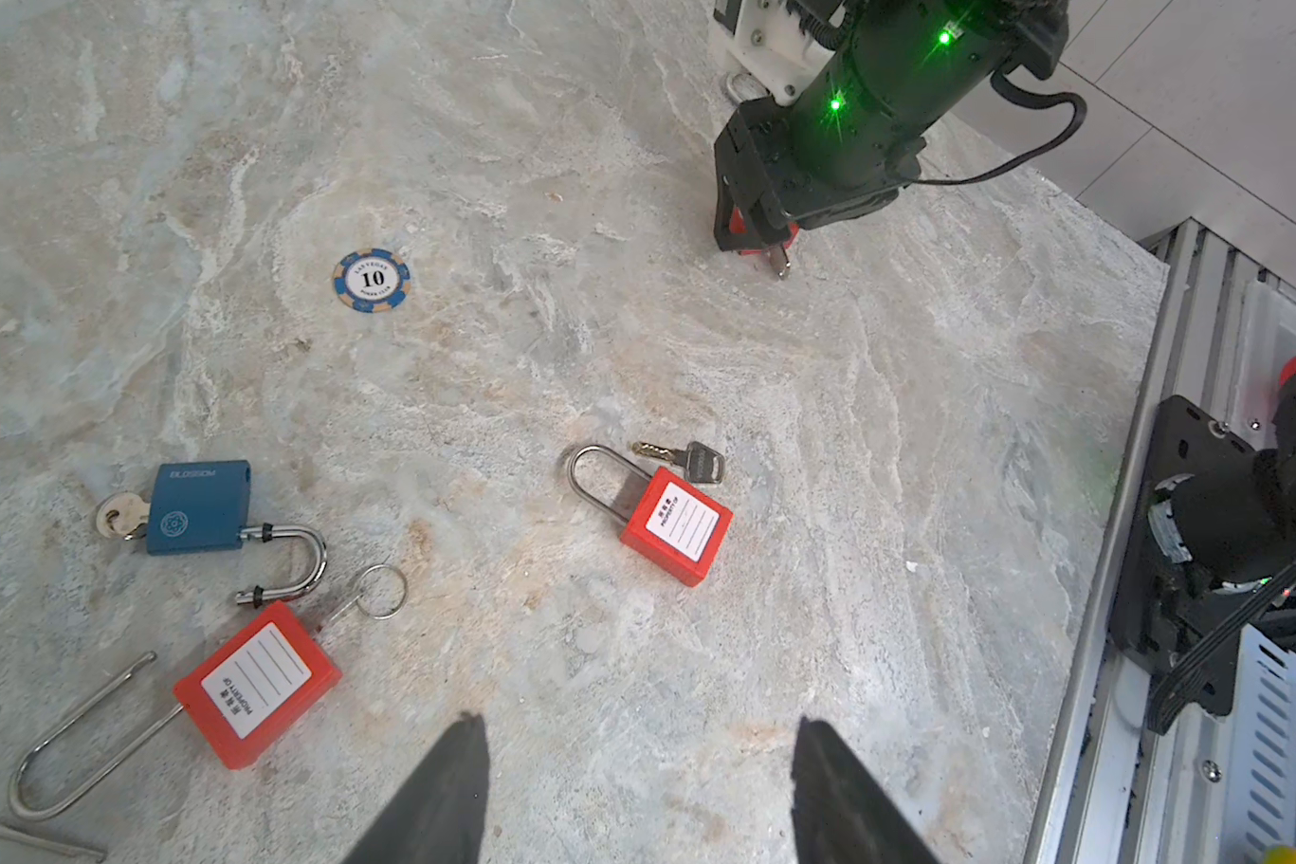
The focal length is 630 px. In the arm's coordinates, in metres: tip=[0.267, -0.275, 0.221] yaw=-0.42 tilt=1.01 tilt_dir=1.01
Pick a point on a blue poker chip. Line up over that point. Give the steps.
Blue poker chip: pixel (370, 273)
Where the gripper would land: (525, 779)
Offset right in the picture ~ -0.107 m
Offset up in the picture ~ 0.232 m
Picture right, in the arm's axes = (cos(yaw), sin(yaw)) = (cos(-0.42), sin(-0.42)) = (0.913, -0.408)
Picture up, in the arm's axes = (-sin(yaw), cos(yaw)) = (0.408, 0.913)
Move = offset right * picture right + offset up * picture up = -0.107 * (0.913, -0.408) + 0.232 * (0.408, 0.913) = (-0.003, 0.255) m
Goal = tip + move = (0.267, -0.275) + (-0.003, 0.255) = (0.264, -0.020) m
Length of the move = sqrt((-0.003)**2 + 0.255**2) = 0.255 m
Already lined up (within 0.02 m)? 0.255 >= 0.02, so no
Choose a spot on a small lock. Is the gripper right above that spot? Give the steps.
Small lock: pixel (673, 526)
Where the gripper would land: (525, 779)
Offset right in the picture ~ 0.063 m
Offset up in the picture ~ 0.102 m
Picture right, in the arm's axes = (cos(yaw), sin(yaw)) = (cos(-0.42), sin(-0.42)) = (0.913, -0.408)
Picture up, in the arm's axes = (-sin(yaw), cos(yaw)) = (0.408, 0.913)
Move = offset right * picture right + offset up * picture up = 0.063 * (0.913, -0.408) + 0.102 * (0.408, 0.913) = (0.099, 0.067) m
Goal = tip + move = (0.267, -0.275) + (0.099, 0.067) = (0.366, -0.208) m
Length of the move = sqrt(0.099**2 + 0.067**2) = 0.120 m
Lined up (within 0.02 m)? 0.120 >= 0.02, so no
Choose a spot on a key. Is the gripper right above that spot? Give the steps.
Key: pixel (699, 459)
Where the gripper would land: (525, 779)
Offset right in the picture ~ 0.084 m
Offset up in the picture ~ 0.145 m
Picture right, in the arm's axes = (cos(yaw), sin(yaw)) = (cos(-0.42), sin(-0.42)) = (0.913, -0.408)
Picture up, in the arm's axes = (-sin(yaw), cos(yaw)) = (0.408, 0.913)
Move = offset right * picture right + offset up * picture up = 0.084 * (0.913, -0.408) + 0.145 * (0.408, 0.913) = (0.136, 0.098) m
Goal = tip + move = (0.267, -0.275) + (0.136, 0.098) = (0.403, -0.177) m
Length of the move = sqrt(0.136**2 + 0.098**2) = 0.168 m
Lined up (within 0.02 m)? 0.168 >= 0.02, so no
